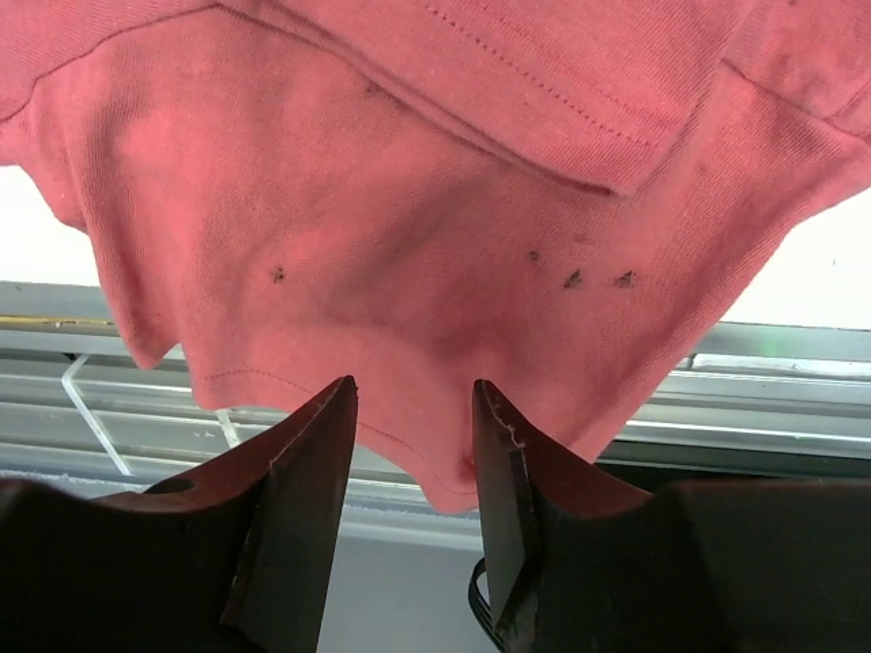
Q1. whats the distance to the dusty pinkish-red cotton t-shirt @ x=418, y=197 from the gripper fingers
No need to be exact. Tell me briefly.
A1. 53mm, roughly.

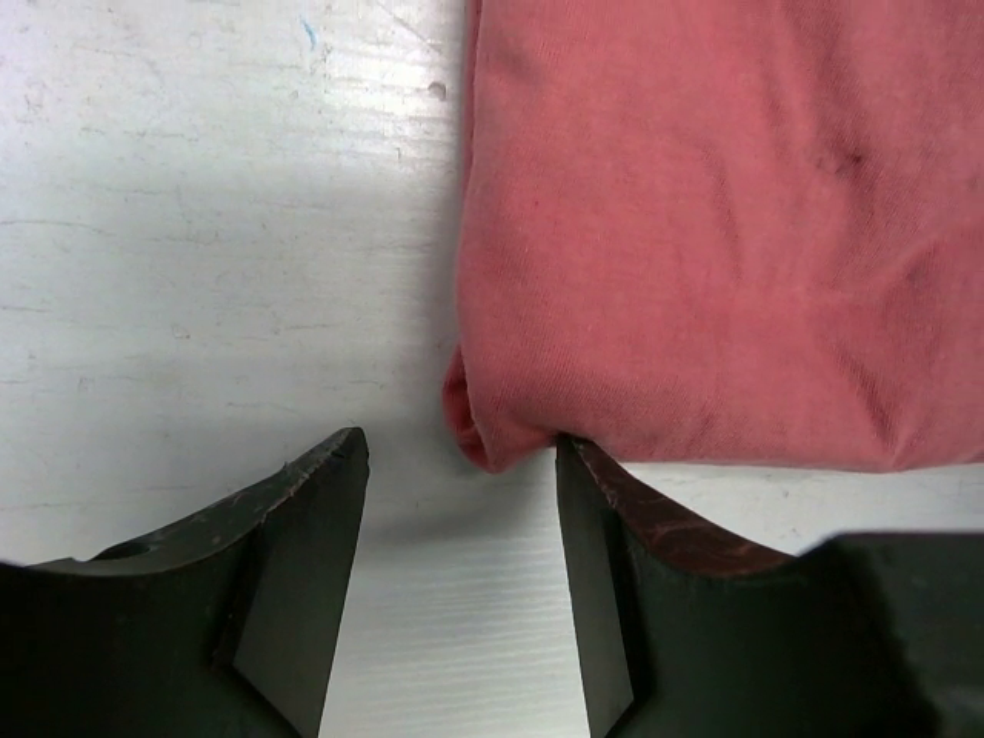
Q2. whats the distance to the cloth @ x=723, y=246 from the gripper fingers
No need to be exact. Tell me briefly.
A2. 78mm, roughly.

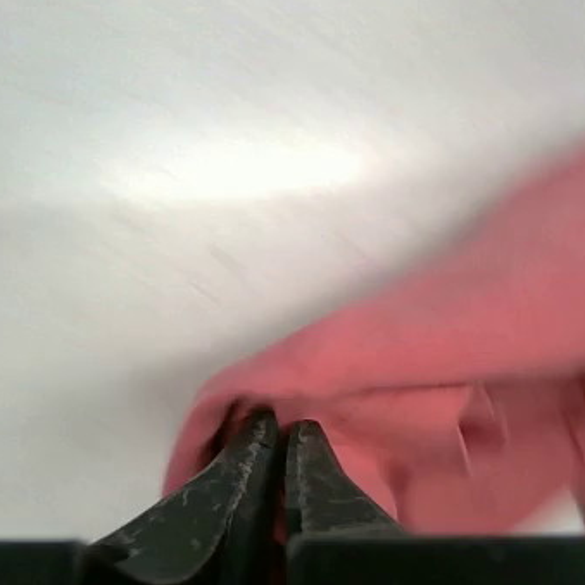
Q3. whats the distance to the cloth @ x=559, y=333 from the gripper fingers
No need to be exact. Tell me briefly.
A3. 204mm, roughly.

